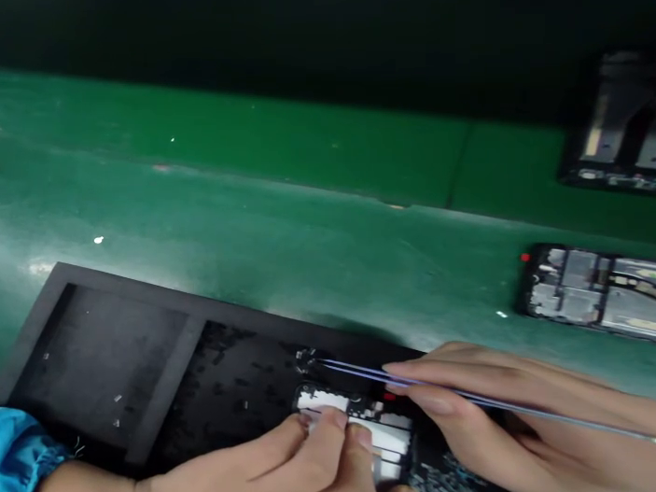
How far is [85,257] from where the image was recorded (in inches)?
8.20

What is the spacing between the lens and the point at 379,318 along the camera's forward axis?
11.25 inches

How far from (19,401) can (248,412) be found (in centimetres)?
18.8

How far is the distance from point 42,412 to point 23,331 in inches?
3.58

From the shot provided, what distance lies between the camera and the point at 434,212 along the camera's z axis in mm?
330

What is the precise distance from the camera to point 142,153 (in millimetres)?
260

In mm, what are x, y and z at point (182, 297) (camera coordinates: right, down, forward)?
(-97, 50, 209)

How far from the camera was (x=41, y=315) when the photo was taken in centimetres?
15.7

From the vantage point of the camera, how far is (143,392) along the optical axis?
0.190 meters

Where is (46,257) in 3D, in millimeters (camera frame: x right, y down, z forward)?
(-232, 9, 194)

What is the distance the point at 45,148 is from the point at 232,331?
303 mm

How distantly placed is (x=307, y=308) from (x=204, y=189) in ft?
0.529

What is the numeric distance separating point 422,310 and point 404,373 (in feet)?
0.376

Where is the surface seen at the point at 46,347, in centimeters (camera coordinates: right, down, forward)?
(-20.8, 11.1, 16.7)

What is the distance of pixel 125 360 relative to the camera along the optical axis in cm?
19.1

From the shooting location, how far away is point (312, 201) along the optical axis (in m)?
0.297

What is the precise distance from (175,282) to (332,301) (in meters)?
0.128

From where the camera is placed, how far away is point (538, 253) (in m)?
0.341
